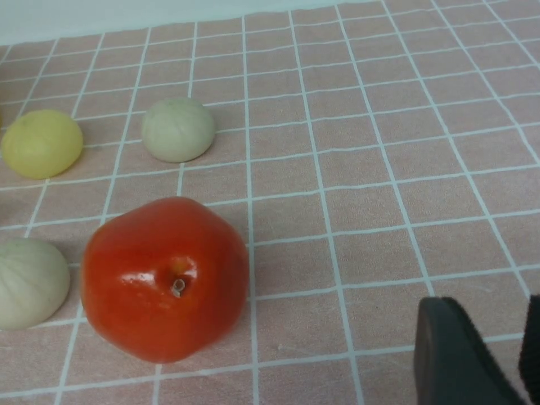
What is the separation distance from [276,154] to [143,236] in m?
0.166

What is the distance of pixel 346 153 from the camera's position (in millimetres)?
363

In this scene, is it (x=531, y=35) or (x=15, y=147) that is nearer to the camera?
(x=15, y=147)

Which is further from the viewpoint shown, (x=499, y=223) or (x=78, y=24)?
(x=78, y=24)

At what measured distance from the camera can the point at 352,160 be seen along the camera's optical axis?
35.7cm

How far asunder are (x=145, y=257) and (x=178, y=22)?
15.66 inches

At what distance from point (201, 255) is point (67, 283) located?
113 mm

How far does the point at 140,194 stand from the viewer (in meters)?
0.355

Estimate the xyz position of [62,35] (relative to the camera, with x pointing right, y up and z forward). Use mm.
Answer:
(-218, 176, 552)

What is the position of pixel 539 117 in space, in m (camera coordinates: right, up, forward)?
(0.195, 0.061, 0.367)

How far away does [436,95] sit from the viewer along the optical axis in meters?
0.402

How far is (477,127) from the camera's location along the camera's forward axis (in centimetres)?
36.7

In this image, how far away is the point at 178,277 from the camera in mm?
215

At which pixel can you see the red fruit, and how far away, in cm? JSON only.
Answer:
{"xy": [163, 278], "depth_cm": 21.3}

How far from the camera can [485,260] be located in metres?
0.282

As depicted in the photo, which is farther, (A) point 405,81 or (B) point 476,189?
(A) point 405,81

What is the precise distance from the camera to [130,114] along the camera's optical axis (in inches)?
16.92

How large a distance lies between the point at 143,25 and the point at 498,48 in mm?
352
